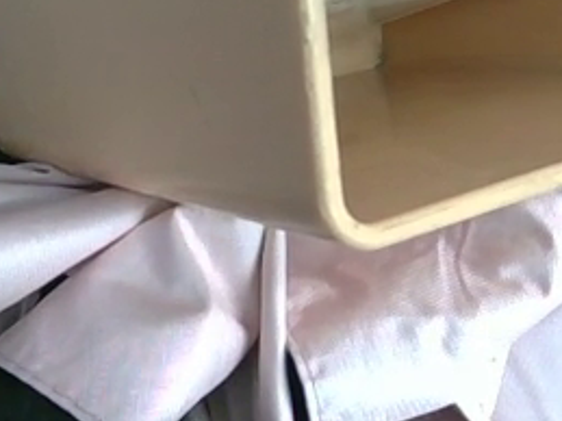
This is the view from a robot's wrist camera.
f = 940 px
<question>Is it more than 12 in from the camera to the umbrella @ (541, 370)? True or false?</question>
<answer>false</answer>
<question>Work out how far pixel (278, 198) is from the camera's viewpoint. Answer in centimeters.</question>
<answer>8 cm</answer>
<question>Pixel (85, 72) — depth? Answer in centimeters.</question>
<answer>11 cm</answer>
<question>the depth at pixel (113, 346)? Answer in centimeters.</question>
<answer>11 cm</answer>
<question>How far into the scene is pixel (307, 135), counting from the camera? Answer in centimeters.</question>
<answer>8 cm</answer>
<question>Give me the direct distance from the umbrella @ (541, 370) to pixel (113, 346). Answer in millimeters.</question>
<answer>67 mm</answer>
